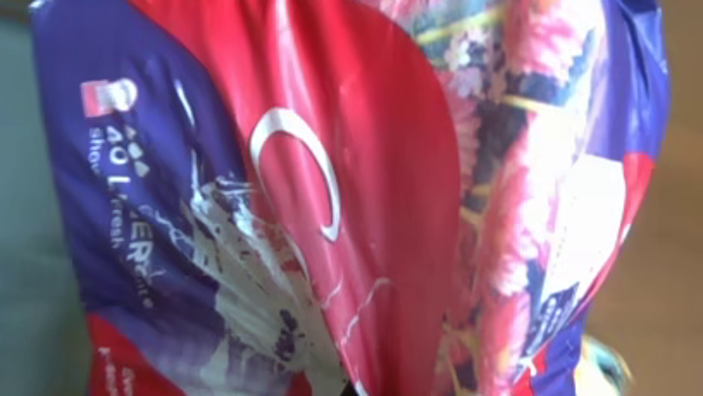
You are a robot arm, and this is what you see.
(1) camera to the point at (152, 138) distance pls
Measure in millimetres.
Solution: 98
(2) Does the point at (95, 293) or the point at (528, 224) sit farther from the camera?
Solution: point at (95, 293)
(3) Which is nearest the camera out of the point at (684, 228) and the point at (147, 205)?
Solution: point at (147, 205)
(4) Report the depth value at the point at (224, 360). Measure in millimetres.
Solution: 102
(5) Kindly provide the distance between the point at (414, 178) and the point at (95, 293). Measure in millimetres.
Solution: 63
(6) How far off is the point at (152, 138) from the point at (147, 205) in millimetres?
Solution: 11
